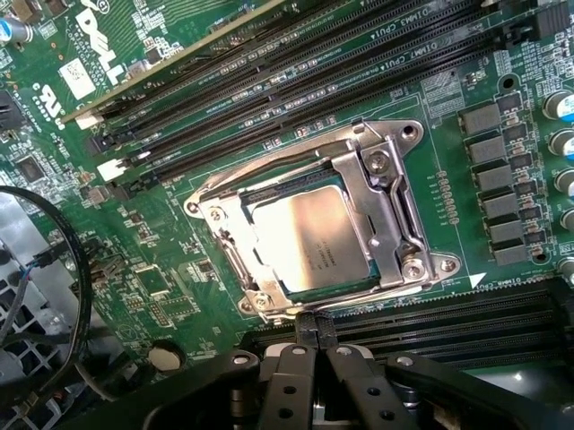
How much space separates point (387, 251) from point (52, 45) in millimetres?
156

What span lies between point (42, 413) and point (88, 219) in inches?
5.68

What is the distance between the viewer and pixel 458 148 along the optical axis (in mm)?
121

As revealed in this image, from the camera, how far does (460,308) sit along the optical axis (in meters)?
0.145

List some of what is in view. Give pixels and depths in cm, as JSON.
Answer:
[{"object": "cpu", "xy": [314, 242], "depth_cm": 14.1}, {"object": "socket", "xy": [395, 228], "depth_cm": 13.2}, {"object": "green motherboard", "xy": [161, 269], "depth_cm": 17.9}]

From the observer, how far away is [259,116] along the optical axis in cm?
13.1

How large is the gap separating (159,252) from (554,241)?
0.168 meters

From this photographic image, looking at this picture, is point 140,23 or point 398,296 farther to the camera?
point 398,296

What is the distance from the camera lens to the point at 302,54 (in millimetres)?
117

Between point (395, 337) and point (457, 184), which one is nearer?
point (457, 184)

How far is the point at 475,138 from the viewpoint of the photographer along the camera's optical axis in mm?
117

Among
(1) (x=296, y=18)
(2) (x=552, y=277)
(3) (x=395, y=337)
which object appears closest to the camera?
(1) (x=296, y=18)

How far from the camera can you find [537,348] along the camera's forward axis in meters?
0.143

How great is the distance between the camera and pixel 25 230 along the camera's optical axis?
8.41 inches

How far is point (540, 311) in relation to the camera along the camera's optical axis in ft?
0.445

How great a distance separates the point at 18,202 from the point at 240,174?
0.128 m

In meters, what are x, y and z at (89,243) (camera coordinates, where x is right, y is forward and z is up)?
(-0.102, 0.181, -0.012)

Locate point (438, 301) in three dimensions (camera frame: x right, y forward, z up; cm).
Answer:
(6.4, 14.9, -3.5)
